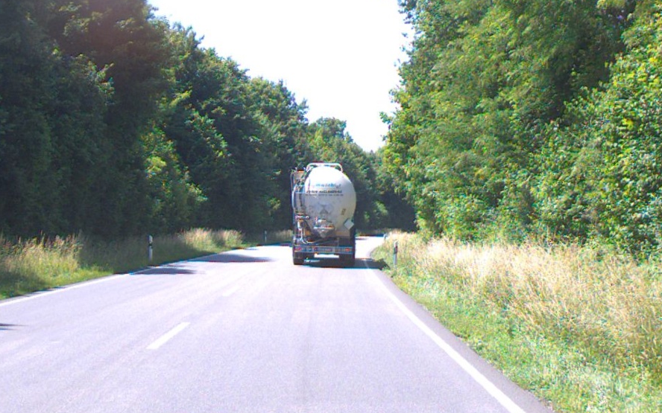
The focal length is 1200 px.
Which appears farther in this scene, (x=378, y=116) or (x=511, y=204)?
(x=378, y=116)

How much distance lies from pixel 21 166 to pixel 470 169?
16.0 meters

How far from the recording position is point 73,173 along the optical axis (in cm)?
4958

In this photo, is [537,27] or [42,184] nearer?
[537,27]

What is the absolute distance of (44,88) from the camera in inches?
1715

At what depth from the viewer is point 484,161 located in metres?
43.2

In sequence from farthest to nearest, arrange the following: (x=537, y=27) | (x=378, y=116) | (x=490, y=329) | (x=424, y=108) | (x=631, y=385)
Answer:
(x=378, y=116), (x=424, y=108), (x=537, y=27), (x=490, y=329), (x=631, y=385)

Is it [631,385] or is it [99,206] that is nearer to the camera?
[631,385]

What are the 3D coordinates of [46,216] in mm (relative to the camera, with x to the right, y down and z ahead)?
(-10471, 369, 44357)

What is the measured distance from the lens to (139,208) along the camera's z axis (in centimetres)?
6152

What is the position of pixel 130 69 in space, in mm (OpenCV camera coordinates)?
(-8675, -5647, 52058)

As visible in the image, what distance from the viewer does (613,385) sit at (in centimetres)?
1084

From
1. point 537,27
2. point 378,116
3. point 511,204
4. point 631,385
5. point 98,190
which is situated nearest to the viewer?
point 631,385

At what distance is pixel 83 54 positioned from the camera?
52.5 m

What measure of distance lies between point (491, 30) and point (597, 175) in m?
8.13

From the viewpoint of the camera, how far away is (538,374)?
41.3 feet

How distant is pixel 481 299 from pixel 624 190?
3398 millimetres

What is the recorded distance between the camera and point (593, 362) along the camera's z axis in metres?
12.5

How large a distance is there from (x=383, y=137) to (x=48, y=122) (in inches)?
952

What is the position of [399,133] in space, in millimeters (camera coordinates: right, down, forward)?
(3633, -3729, 64315)

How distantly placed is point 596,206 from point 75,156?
29250 mm

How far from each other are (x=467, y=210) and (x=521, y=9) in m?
14.8

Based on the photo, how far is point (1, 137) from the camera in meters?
42.0
